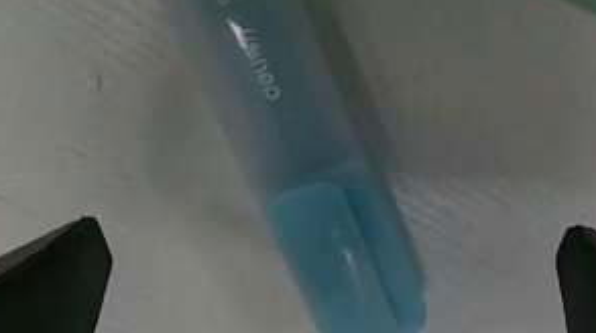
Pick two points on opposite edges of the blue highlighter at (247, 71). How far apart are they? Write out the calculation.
True size ~ 2.2 cm
Opposite edges: (208, 90), (315, 41)
Size in pixels = sqrt((315 - 208)**2 + (90 - 41)**2) = 118 px
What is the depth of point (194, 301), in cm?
17.9
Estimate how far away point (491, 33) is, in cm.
14.6
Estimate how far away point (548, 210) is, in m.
0.16
